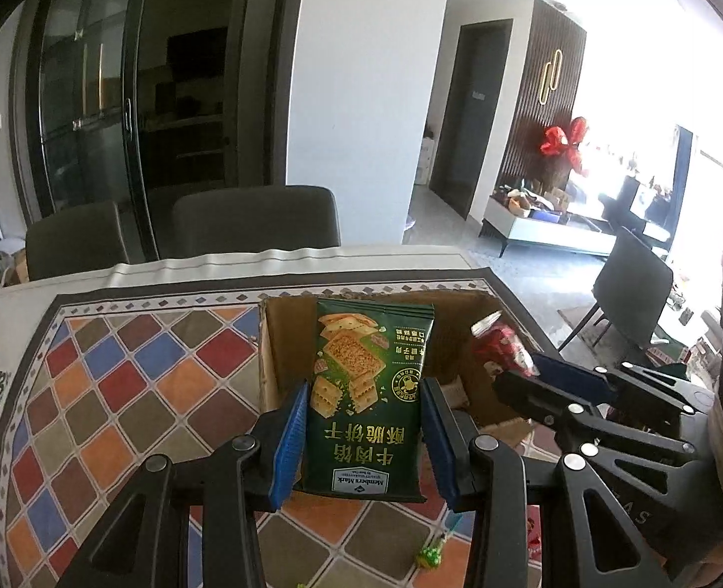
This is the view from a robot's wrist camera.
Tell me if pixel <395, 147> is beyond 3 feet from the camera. Yes.
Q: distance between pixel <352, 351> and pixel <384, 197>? Roughly 4.5 feet.
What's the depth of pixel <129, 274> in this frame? Roughly 1.6 feet.
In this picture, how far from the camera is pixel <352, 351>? Roughly 0.4 feet.
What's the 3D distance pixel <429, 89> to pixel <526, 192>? Roughly 4.7 feet.
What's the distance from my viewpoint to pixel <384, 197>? Roughly 4.6 feet.
